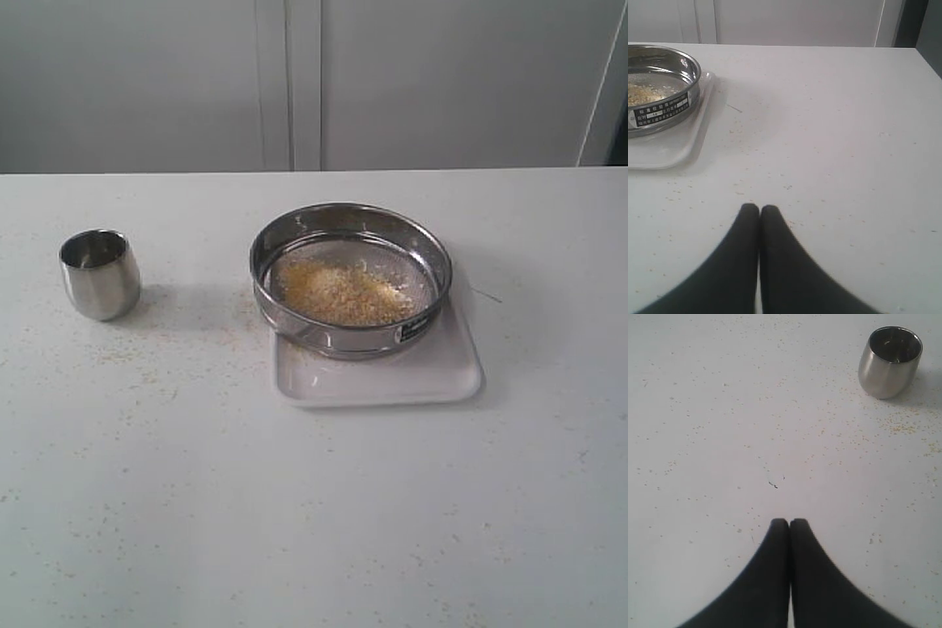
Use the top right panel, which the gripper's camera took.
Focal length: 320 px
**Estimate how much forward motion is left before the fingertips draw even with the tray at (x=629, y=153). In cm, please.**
around 27.5 centimetres

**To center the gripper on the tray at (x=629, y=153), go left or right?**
left

